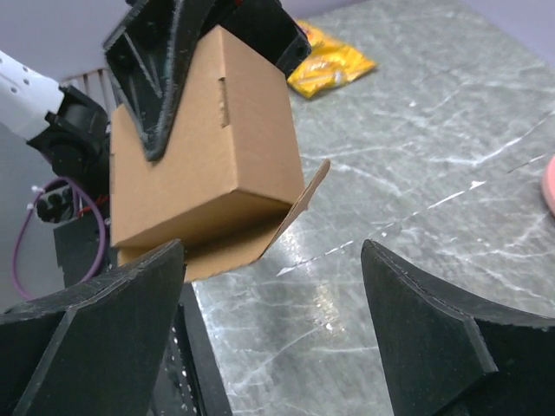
Query: Is the box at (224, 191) inside 72 mm of the manipulator's finger tips? Answer yes or no.
Result: Yes
